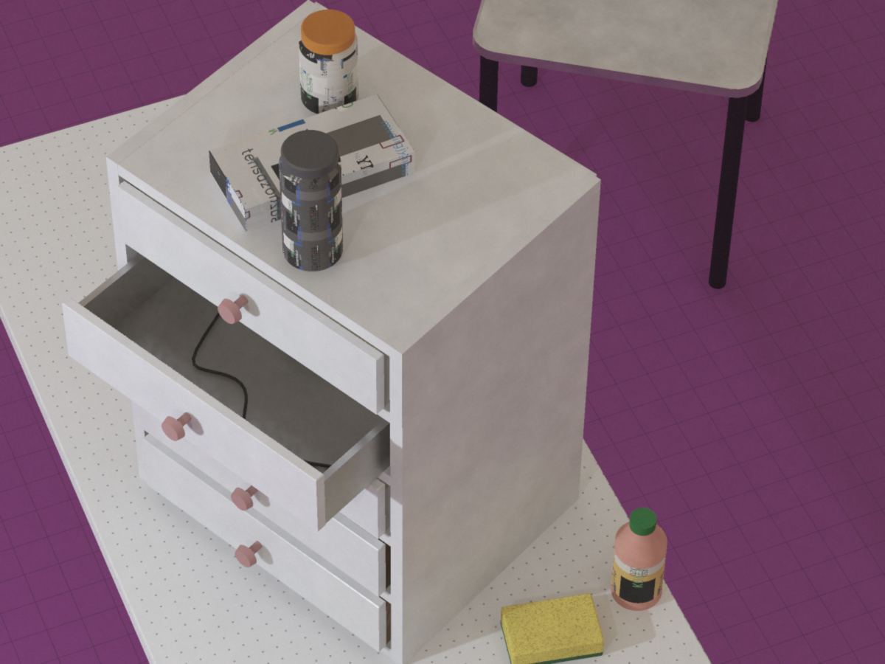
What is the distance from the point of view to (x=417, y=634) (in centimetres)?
352.6

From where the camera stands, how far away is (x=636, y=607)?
3588 millimetres

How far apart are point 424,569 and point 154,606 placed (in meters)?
0.345

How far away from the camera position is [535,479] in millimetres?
3561

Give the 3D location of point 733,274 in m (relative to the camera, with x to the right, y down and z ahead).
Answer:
(0.466, -0.093, 5.028)

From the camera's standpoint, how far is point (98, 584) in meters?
4.620

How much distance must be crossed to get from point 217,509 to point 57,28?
77.42 inches

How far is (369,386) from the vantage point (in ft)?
10.439

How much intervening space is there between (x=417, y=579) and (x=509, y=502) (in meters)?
0.161

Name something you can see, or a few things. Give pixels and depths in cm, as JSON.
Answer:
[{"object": "jar", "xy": [310, 201], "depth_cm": 310.6}, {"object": "sponge", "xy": [552, 630], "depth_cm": 353.8}]

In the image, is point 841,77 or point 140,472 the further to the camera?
point 841,77

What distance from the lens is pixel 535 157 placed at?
10.830 ft

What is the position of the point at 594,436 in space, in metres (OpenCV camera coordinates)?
(0.232, 0.160, 4.809)

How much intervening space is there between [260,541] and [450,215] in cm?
52.6

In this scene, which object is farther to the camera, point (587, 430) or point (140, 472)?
point (587, 430)

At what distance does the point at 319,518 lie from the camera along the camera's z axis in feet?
10.593

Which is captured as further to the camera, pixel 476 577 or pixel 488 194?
pixel 476 577

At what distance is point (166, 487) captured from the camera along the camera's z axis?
3651 millimetres
